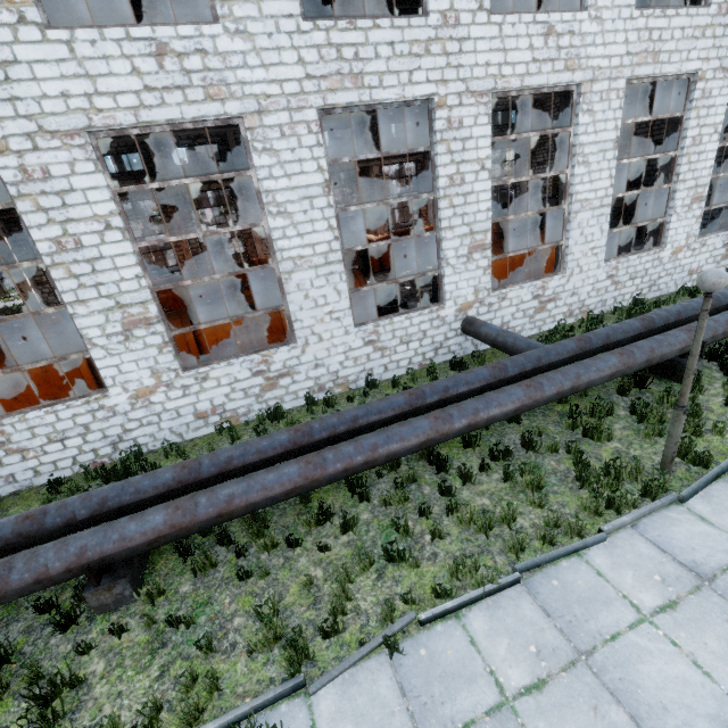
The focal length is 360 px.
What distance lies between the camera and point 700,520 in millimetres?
5363

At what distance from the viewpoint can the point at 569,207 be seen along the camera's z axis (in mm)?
11164

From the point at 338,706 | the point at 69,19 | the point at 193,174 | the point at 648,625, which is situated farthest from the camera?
the point at 193,174

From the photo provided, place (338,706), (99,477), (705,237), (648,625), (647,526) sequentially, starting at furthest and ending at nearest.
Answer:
(705,237), (99,477), (647,526), (648,625), (338,706)

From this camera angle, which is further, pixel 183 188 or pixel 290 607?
pixel 183 188

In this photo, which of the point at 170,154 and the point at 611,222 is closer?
the point at 170,154

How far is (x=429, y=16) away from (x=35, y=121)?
27.0ft

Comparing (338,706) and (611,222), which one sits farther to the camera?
(611,222)

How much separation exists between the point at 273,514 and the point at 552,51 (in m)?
12.8

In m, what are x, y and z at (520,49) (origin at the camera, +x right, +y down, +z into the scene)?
(3.85, -7.74, 8.96)

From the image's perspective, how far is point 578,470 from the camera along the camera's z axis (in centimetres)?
626

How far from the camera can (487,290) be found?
11102 millimetres

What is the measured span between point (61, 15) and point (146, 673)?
1520 cm

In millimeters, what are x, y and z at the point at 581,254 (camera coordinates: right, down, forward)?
(7088, -3572, 11844)

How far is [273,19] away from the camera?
718cm

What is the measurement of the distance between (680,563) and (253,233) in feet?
83.0

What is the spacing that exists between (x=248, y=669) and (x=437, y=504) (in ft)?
11.7

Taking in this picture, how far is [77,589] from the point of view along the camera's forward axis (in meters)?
5.57

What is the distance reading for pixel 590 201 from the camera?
11250 millimetres

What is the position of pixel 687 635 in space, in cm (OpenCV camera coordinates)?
(370, 310, 416)

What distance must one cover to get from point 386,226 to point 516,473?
2464cm

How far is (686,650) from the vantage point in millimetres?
4039

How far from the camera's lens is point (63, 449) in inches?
339
